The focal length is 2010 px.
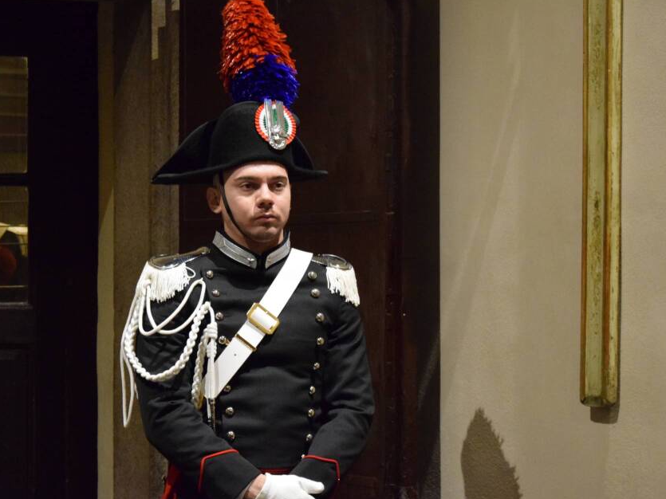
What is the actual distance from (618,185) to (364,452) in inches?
60.6

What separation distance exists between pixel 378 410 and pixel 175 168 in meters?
1.75

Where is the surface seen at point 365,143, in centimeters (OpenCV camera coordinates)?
(10, -32, 604)

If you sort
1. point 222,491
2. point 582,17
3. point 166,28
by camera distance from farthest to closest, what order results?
1. point 166,28
2. point 582,17
3. point 222,491

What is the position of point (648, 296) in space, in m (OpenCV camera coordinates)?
(0.75, 0.11, 4.80)

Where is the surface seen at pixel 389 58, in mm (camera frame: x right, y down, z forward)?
(168, -566, 5940)

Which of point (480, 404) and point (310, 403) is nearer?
point (310, 403)

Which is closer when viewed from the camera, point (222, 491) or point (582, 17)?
point (222, 491)

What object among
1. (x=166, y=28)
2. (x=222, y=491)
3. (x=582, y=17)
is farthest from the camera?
(x=166, y=28)

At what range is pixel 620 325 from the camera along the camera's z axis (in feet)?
16.1

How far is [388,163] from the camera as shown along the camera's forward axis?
5.94 metres

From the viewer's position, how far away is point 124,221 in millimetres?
7263

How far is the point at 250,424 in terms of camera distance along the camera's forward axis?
13.8 ft

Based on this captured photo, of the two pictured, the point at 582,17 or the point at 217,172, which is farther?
the point at 582,17

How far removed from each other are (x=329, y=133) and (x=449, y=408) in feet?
3.03

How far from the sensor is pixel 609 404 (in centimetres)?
492

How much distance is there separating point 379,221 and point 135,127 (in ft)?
5.01

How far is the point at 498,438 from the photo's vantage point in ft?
18.9

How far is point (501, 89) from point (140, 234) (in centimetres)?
186

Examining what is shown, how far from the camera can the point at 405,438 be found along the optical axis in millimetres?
5943

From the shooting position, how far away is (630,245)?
192 inches

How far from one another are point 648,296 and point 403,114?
1390 mm

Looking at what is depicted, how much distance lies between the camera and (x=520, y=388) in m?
5.63
